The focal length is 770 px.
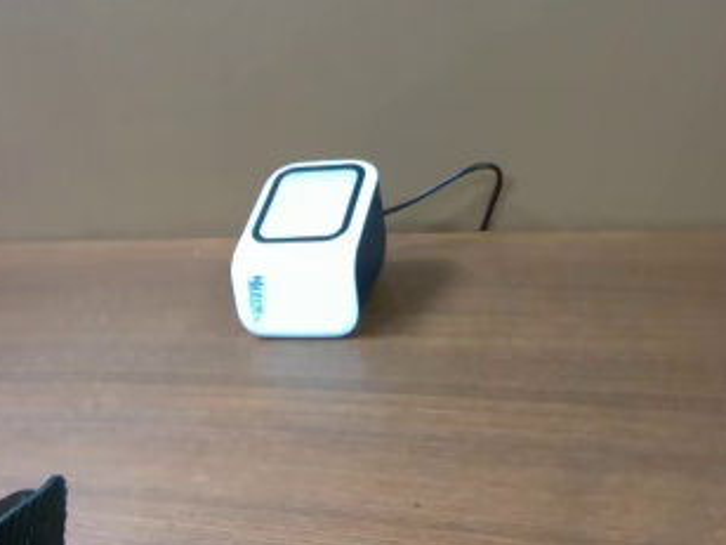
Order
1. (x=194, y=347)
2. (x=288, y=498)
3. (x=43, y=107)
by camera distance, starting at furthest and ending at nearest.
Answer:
(x=43, y=107) > (x=194, y=347) > (x=288, y=498)

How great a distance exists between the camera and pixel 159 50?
0.669 meters

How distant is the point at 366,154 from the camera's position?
65.4 centimetres

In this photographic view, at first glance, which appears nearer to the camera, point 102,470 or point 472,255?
point 102,470

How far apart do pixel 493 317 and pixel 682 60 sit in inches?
9.24

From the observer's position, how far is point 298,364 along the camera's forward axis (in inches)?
20.04

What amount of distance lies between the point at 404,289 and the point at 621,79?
0.744 feet

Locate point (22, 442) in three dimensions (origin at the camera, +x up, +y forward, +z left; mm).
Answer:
(-102, 484, 205)

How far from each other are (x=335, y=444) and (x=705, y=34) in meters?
0.383

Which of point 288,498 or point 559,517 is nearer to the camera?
point 559,517

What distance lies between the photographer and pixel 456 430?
416mm

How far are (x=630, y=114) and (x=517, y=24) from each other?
0.110 m

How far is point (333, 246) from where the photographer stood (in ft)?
1.697

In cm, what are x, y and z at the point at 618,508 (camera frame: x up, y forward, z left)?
(-10.8, 34.5, -11.8)

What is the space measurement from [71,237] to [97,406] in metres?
0.345

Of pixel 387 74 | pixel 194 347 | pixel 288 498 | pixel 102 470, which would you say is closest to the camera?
pixel 288 498

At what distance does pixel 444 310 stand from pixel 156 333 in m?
0.215

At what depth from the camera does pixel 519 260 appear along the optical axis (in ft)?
1.923

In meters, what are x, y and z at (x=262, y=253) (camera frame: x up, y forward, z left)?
(0.013, 0.529, 0.067)

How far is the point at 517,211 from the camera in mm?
635

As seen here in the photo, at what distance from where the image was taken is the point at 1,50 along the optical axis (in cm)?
71.9

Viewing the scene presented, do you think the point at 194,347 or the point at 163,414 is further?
the point at 194,347

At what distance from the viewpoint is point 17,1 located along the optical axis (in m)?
0.689
